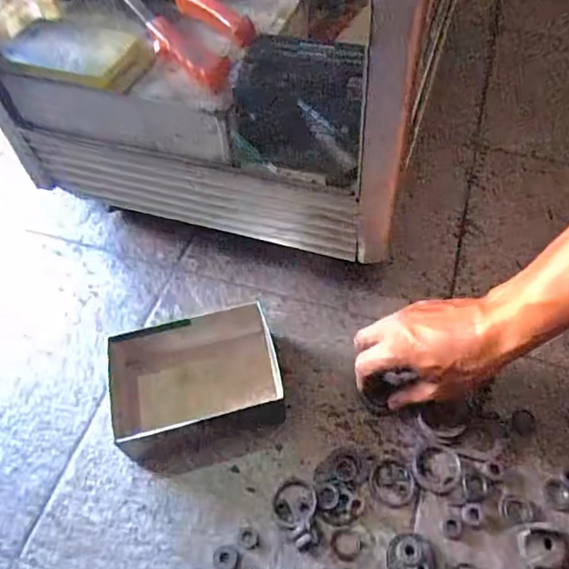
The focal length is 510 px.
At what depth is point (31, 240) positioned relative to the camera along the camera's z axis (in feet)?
1.982

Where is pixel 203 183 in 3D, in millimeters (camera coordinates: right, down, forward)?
(-74, -93, 477)

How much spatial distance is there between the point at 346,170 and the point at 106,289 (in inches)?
11.65

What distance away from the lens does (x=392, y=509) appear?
42.6 cm

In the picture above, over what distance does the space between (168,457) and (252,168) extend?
263 millimetres

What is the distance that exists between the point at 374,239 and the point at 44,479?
0.355 metres

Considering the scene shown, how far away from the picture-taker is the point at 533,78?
651 millimetres

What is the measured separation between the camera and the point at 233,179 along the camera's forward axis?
0.460 meters

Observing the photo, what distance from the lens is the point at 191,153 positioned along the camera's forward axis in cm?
45.0

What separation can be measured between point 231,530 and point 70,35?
46.1 cm

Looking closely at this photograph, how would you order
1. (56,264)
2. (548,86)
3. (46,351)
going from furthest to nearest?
1. (548,86)
2. (56,264)
3. (46,351)

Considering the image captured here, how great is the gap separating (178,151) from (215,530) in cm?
32.0

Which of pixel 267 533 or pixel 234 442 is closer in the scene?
pixel 267 533

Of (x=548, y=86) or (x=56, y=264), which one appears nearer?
(x=56, y=264)

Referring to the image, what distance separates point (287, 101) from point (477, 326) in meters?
0.228

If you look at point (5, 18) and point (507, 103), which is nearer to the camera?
point (5, 18)

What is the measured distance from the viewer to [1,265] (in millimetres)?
587

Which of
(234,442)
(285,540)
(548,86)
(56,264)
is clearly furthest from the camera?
(548,86)

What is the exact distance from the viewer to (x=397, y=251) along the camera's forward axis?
1.872ft

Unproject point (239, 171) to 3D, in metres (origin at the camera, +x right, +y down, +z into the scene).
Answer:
(-0.039, -0.099, 0.450)

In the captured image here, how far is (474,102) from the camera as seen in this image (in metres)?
0.675

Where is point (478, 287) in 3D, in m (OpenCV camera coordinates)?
(0.208, 0.003, 0.543)

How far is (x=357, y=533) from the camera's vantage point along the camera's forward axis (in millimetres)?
421
